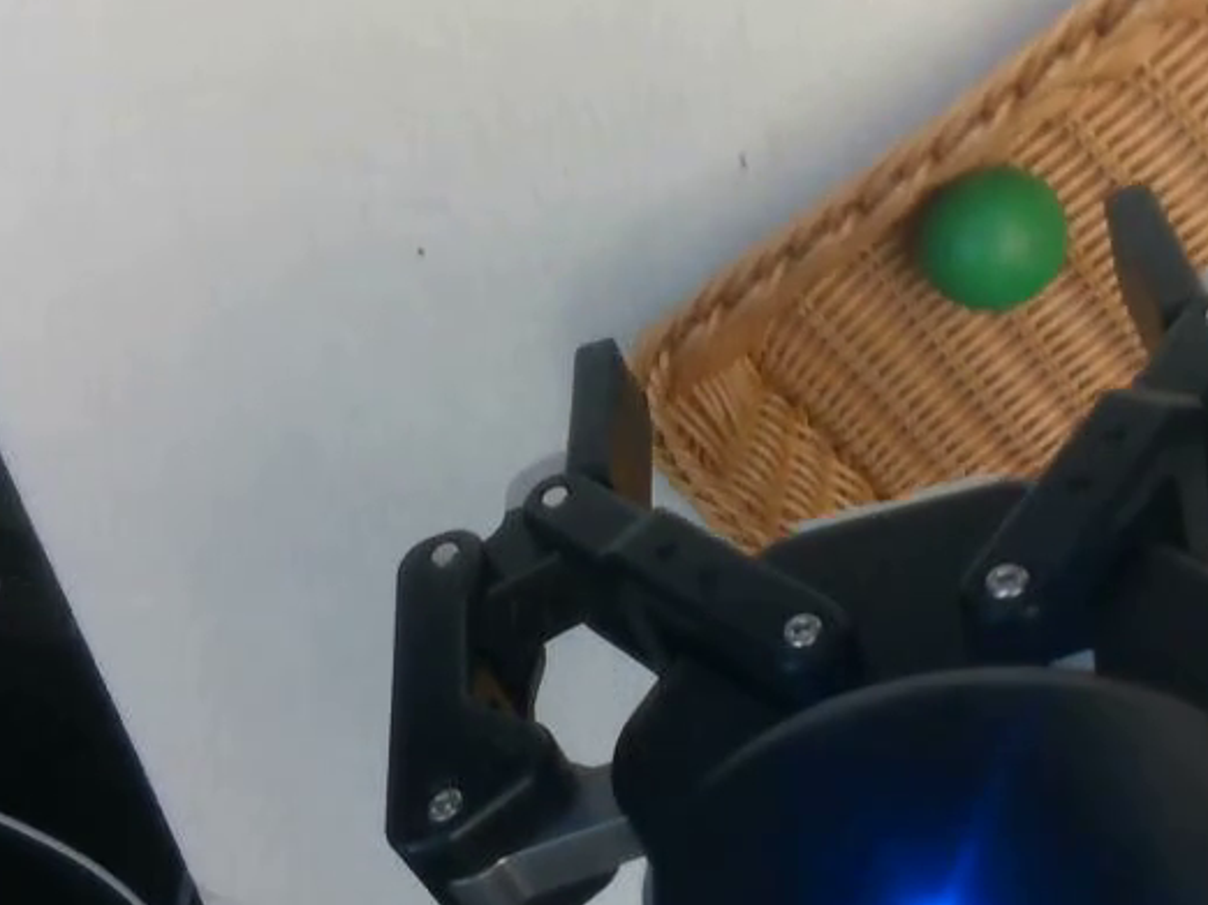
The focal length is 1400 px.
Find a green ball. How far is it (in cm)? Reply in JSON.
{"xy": [993, 230], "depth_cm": 40.0}
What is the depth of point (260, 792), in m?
0.64
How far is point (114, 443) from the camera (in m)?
0.54
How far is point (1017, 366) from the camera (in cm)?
46.5
